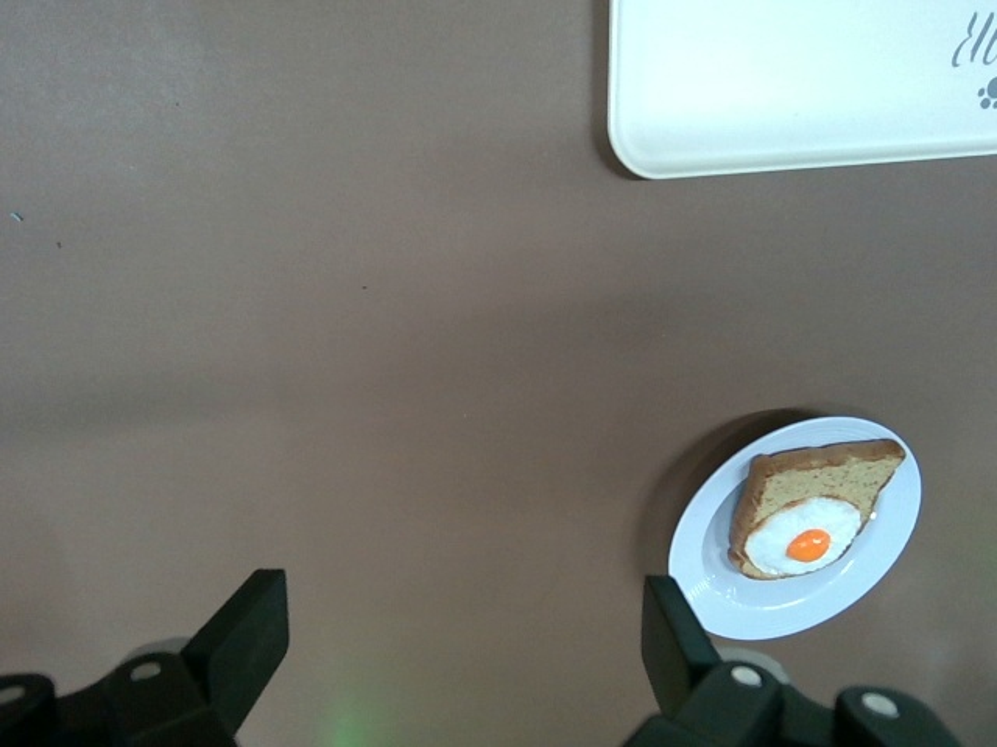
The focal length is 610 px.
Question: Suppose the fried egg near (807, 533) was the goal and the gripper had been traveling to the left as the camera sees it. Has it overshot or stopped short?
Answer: overshot

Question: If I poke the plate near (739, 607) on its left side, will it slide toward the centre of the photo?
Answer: no

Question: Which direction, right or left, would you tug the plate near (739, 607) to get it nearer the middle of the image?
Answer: left

